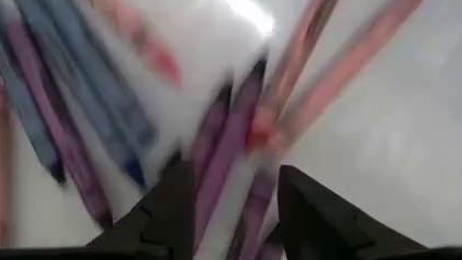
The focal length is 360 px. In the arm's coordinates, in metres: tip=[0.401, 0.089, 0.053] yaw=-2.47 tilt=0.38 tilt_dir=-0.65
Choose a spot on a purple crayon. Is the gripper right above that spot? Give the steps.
Purple crayon: at (231, 142)
Going straight down, the gripper lands at: (237, 170)
Error right in the picture ≈ -0.002 m
Error up in the picture ≈ 0.010 m
Picture right, in the arm's axes = (cos(yaw), sin(yaw)) = (cos(-2.47), sin(-2.47)) = (-0.783, -0.622)
Picture up, in the arm's axes = (-sin(yaw), cos(yaw)) = (0.622, -0.783)
Move = error right × picture right + error up × picture up = -0.002 × (-0.783, -0.622) + 0.010 × (0.622, -0.783) = (0.008, -0.007) m
Target = tip + move = (0.401, 0.089) + (0.008, -0.007) = (0.409, 0.082) m
Distance to move = √(0.008² + (-0.007)²) = 0.011 m
Lined up (within 0.02 m)? 0.011 < 0.02, so yes
